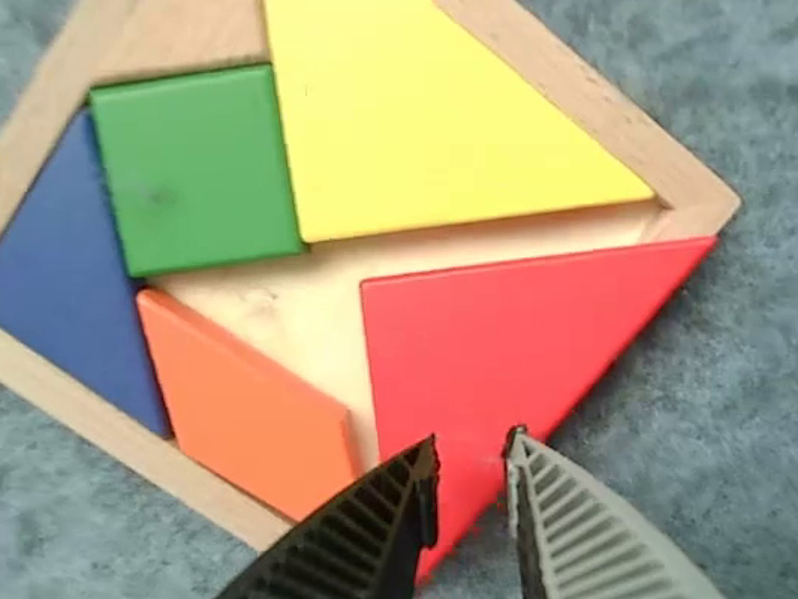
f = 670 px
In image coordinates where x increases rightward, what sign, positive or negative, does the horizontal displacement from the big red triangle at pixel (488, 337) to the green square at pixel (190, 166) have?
Negative
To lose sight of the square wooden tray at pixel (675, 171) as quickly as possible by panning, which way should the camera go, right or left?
Left
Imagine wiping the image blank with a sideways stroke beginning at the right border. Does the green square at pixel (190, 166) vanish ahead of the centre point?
No
